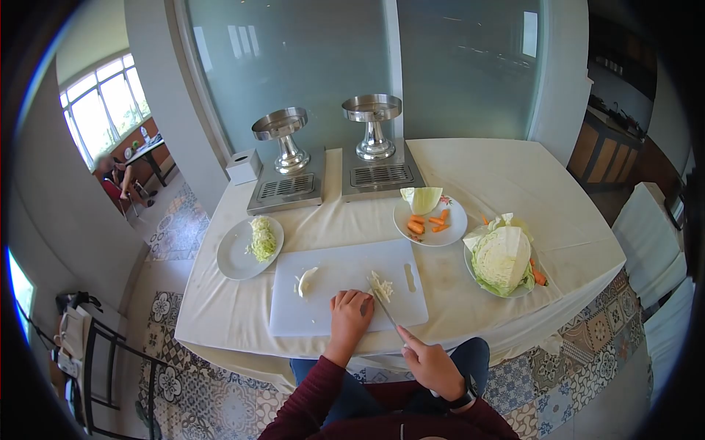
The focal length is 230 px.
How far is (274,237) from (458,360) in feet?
2.36

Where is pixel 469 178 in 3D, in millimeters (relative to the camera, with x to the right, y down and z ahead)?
(397, -165, 709)

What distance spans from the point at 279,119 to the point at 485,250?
2.633 feet

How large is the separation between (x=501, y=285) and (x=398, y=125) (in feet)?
2.79

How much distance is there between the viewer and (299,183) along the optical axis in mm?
743

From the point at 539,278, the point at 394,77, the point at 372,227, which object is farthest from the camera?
the point at 394,77

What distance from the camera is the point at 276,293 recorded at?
0.51 m

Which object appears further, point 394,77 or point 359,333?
point 394,77

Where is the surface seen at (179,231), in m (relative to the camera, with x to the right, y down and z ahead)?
(-1.871, 0.058, 1.865)

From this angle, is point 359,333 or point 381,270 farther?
point 381,270

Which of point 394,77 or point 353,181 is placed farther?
point 394,77

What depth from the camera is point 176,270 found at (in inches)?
58.24

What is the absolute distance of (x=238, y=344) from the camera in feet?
1.42

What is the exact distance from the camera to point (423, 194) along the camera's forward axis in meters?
0.64

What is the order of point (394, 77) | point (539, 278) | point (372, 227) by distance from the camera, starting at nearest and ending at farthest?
point (539, 278) < point (372, 227) < point (394, 77)

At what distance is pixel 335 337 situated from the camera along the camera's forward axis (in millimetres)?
402

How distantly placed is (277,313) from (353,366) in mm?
753

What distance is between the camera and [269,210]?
698 mm

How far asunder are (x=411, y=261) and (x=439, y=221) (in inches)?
5.78

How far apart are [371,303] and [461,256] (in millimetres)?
266

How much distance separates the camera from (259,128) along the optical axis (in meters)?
0.71

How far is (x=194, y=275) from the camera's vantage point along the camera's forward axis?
572mm

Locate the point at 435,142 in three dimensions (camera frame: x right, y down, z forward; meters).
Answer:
(0.319, -0.337, 0.832)
